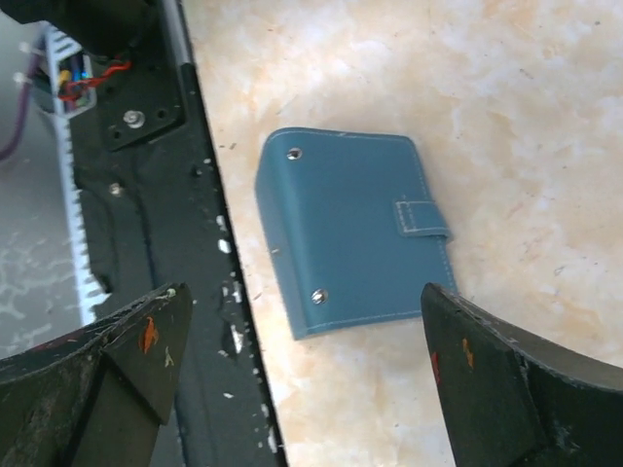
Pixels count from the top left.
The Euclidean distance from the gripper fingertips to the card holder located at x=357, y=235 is 0.067 m.
